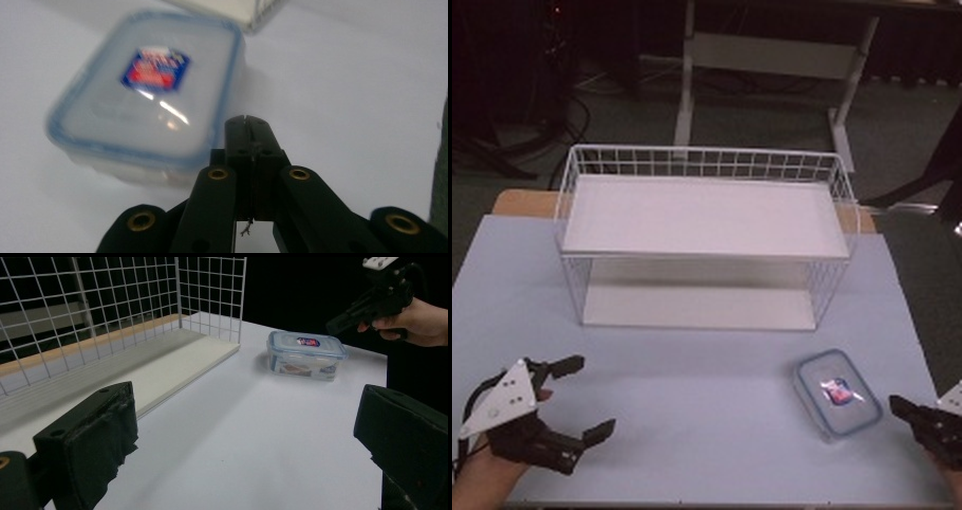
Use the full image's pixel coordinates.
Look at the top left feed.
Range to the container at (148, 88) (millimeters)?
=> about 137 millimeters
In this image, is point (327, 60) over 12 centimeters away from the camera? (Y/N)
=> Y
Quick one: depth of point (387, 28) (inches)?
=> about 10.3 inches
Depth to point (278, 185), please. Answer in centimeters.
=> about 7.3 centimeters
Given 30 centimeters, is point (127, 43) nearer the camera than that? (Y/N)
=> Y
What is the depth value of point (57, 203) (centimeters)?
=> about 14.9 centimeters
